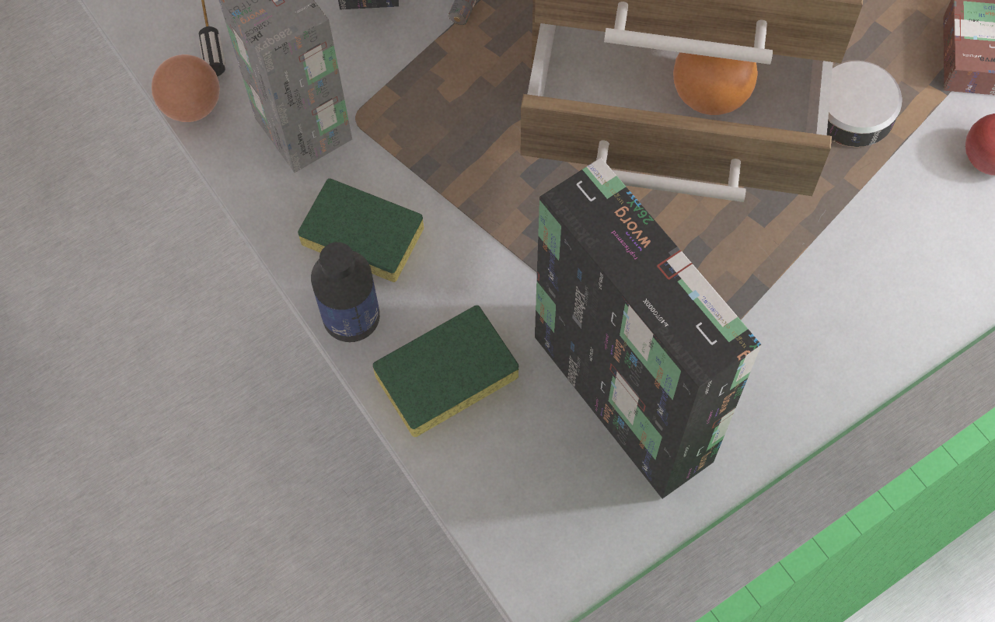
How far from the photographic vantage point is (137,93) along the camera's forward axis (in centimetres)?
250.8

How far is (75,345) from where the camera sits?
2315 mm

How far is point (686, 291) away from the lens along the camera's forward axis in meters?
1.07

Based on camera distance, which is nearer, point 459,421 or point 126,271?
point 459,421

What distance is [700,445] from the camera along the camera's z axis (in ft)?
3.98

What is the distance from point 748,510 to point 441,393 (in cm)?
100.9

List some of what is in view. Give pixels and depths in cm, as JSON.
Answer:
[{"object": "sponge", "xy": [362, 227], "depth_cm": 138.4}, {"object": "screwdriver", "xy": [211, 46], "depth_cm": 147.7}]

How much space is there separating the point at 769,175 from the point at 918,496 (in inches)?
11.31

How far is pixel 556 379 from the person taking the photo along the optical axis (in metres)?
1.35

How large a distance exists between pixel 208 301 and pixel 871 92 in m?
1.26

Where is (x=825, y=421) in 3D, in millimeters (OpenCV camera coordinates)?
(302, 102, 1328)

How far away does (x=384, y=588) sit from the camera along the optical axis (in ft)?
7.05

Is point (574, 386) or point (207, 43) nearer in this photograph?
point (574, 386)

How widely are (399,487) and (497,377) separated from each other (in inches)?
36.71

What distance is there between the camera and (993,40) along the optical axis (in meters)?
1.45

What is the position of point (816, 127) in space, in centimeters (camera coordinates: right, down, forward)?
(25.5, -14.6, 115.3)

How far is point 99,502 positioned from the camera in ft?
7.25

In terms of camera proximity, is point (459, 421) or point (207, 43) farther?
point (207, 43)
